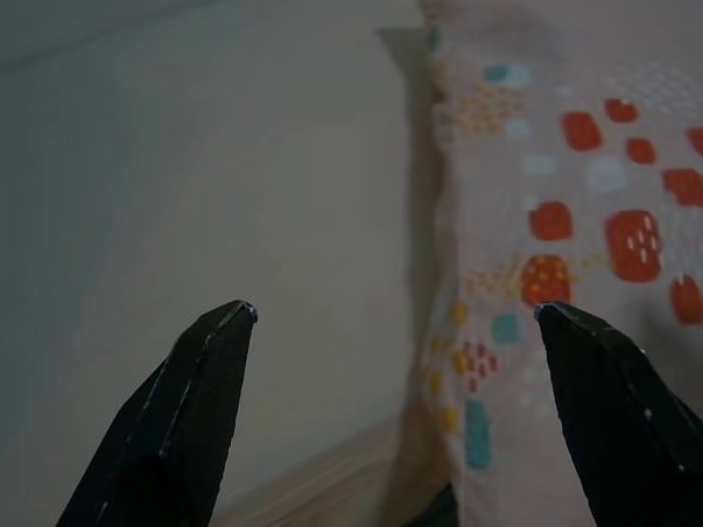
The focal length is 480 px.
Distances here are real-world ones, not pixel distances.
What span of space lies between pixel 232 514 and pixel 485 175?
0.310m

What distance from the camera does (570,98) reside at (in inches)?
13.81

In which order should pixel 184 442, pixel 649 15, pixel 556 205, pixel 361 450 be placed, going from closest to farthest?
pixel 184 442 → pixel 556 205 → pixel 361 450 → pixel 649 15

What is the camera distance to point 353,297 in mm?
416

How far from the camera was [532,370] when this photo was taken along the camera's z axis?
26.9 centimetres

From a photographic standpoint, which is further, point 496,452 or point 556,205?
point 556,205

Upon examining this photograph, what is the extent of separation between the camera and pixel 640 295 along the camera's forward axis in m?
0.276

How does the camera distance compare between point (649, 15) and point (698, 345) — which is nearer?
point (698, 345)

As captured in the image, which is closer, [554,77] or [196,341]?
[196,341]

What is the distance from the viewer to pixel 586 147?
0.324 meters

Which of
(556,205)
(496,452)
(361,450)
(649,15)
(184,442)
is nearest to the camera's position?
(184,442)

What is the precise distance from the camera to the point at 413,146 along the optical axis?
50.9cm

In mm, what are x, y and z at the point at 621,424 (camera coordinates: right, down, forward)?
(44, 26, 76)

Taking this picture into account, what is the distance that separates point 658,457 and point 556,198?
26.7 centimetres

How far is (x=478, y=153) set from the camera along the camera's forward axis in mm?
349

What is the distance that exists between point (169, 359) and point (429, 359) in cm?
26.1

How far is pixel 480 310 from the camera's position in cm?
29.4

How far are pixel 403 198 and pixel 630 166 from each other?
0.672 ft

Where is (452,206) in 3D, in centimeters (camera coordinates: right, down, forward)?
(7.2, -4.0, 34.1)

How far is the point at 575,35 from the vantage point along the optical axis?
0.391 metres

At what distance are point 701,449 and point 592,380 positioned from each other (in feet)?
0.069

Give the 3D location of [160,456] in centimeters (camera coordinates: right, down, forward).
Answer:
(-2.6, 2.7, 6.6)

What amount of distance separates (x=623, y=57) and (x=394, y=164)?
0.725 ft
